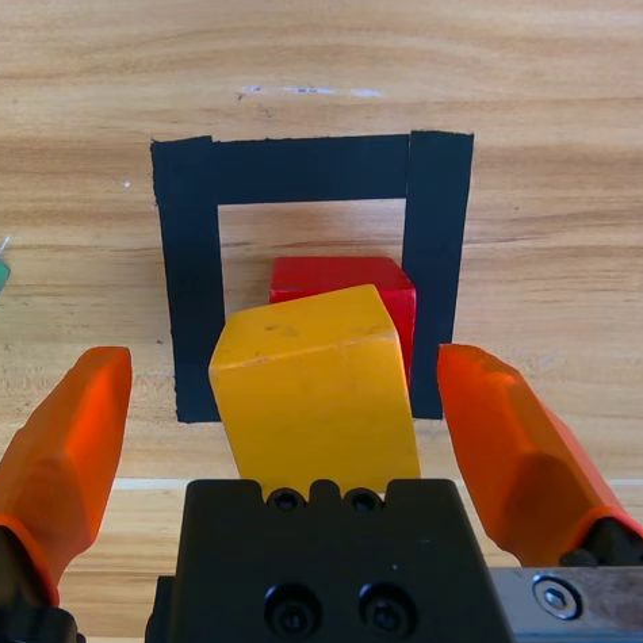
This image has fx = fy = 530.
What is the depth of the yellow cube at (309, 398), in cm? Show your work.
Physical size ≈ 4.0 cm
Edges: (221, 414), (405, 382)
Size in the image = sqrt((405 - 221)^2 + (414 - 382)^2) = 187 px
Distance from the camera = focal length * physical size / size in the image = 530 * 4.0 / 187 = 11.3 cm
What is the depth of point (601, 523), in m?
0.084
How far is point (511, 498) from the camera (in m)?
0.103
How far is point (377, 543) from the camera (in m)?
0.064
